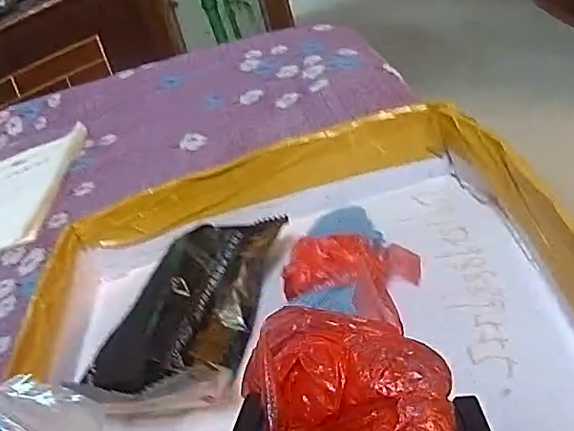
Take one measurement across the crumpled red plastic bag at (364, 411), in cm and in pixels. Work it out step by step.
Physical span ≈ 3.4 cm
Endpoints: (269, 425), (450, 399)
Apparent span = √((450 - 269)² + (425 - 399)²) = 183 px
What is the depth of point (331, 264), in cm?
23.7
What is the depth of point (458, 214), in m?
0.289
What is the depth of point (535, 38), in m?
2.500
